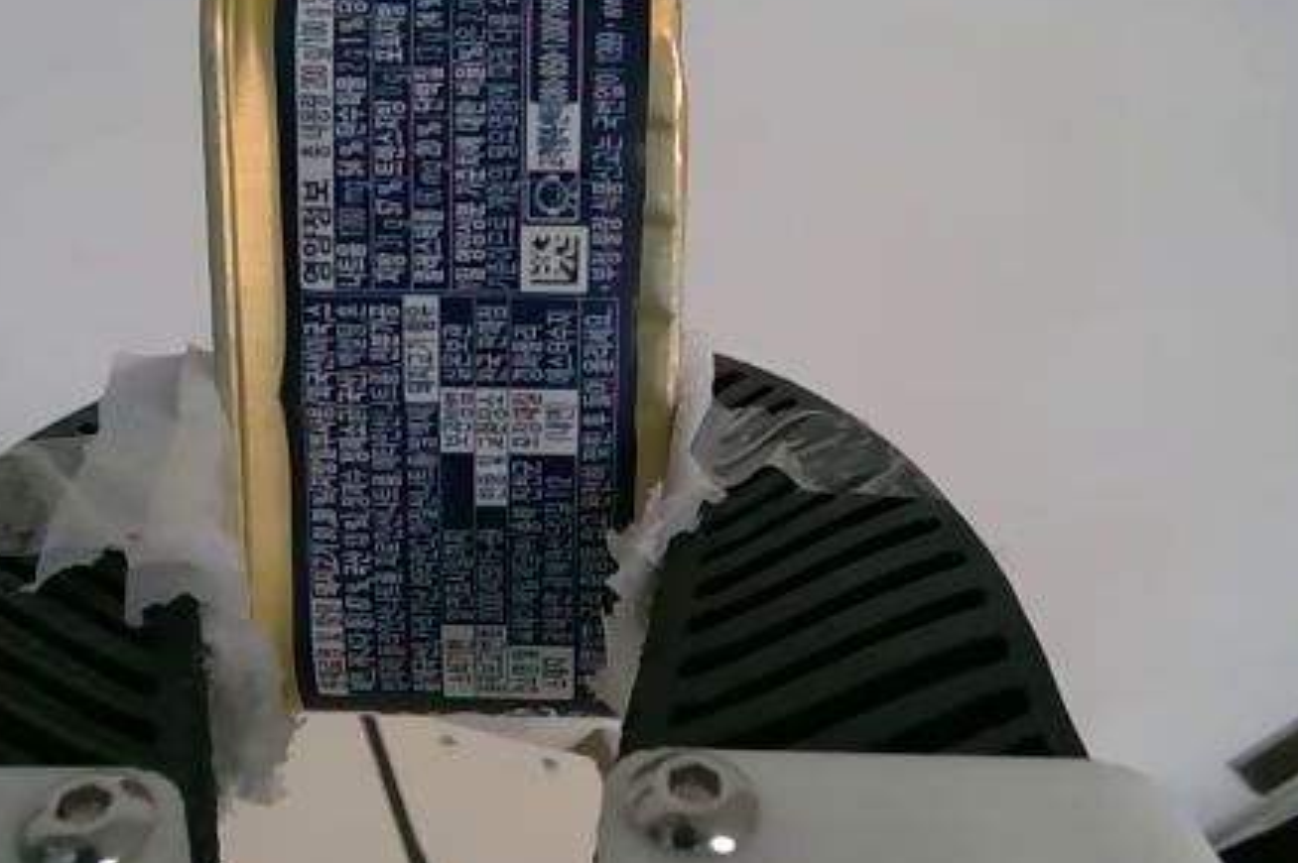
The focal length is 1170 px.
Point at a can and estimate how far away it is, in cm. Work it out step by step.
Pixel: (465, 260)
Opposite edges: (211, 319), (684, 299)
Size in pixels = √((684 − 211)² + (319 − 299)²) = 473 px
Actual size ≈ 4.6 cm
Distance from the camera = focal length × actual size ÷ size in pixels = 1170 × 4.6 ÷ 473 = 11.4 cm
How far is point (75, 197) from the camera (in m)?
0.527
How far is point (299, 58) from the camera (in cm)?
10.9
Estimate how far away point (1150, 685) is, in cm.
126.8
